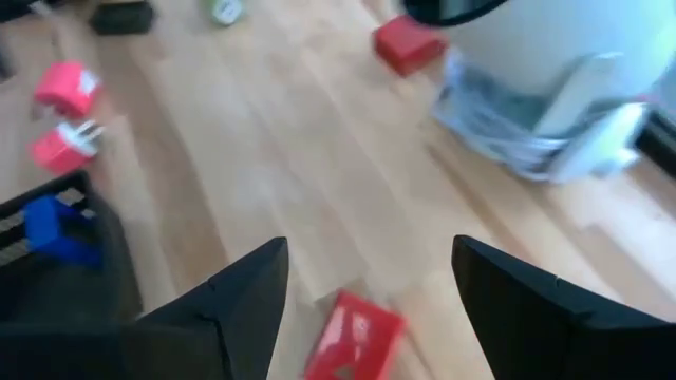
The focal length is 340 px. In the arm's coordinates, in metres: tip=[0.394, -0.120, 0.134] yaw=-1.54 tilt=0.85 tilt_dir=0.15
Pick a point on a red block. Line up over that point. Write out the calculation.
Red block: at (351, 337)
Spot straight below the gripper: (389, 311)
Offset right in the image ≈ -0.022 m
Offset up in the image ≈ -0.018 m
Image right, in the arm's axes = (cos(yaw), sin(yaw)) = (cos(-1.54), sin(-1.54)) = (0.031, -1.000)
Image up, in the arm's axes = (-sin(yaw), cos(yaw)) = (1.000, 0.031)
Move = offset right × image right + offset up × image up = -0.022 × (0.031, -1.000) + (-0.018) × (1.000, 0.031) = (-0.019, 0.021) m
Target = tip + move = (0.394, -0.120) + (-0.019, 0.021) = (0.375, -0.099) m
Distance to move = √((-0.019)² + 0.021²) = 0.028 m
Lined up already (within 0.02 m)? 0.028 ≥ 0.02, so no
